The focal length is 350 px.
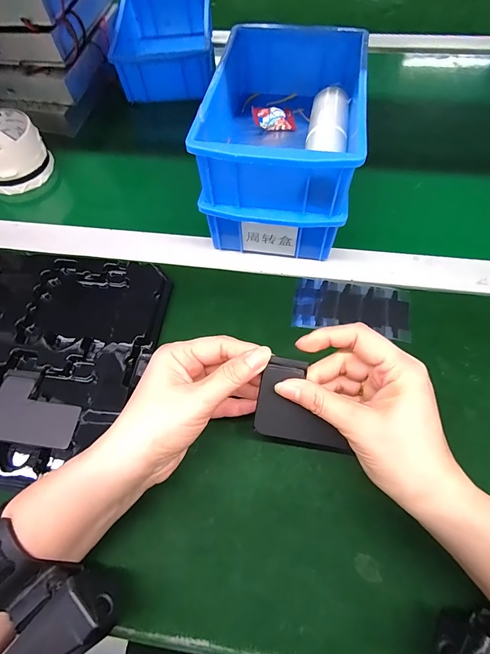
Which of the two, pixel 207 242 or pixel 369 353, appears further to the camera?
pixel 207 242

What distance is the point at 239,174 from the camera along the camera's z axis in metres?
0.284

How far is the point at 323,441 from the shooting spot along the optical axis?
0.240 metres

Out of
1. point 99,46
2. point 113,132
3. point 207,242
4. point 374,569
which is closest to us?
point 374,569

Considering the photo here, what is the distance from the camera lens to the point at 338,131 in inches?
12.33

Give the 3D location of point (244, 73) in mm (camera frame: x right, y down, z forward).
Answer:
(0, -280, 390)

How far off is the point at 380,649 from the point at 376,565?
45 millimetres

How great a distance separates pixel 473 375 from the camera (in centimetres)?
30.7

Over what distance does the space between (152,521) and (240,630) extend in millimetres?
91

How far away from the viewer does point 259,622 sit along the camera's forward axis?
0.231m

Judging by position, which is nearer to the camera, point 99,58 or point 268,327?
point 268,327

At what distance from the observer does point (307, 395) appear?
0.759 ft

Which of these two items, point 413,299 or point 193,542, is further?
point 413,299

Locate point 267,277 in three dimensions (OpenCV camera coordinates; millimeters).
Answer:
(23, -51, 363)

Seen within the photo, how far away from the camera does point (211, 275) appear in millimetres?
371

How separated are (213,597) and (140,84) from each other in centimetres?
59.7

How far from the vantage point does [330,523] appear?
10.08 inches

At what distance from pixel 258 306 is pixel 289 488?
0.167 metres

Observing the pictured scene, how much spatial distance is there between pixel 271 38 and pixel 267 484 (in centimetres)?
43.0

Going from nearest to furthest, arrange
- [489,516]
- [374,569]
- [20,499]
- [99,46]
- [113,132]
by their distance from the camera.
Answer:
[489,516]
[20,499]
[374,569]
[99,46]
[113,132]

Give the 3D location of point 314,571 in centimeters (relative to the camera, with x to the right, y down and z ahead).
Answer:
(4.8, 16.8, 24.2)

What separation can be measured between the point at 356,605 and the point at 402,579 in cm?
3.6

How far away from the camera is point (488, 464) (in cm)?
27.6
